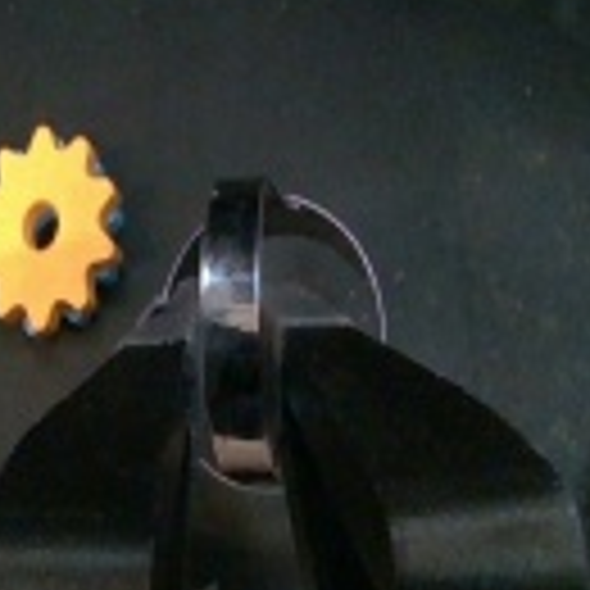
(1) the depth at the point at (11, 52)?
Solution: 26.9 centimetres
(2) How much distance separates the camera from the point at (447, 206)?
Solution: 24.8 centimetres
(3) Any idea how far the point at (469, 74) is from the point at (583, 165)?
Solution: 4.3 centimetres
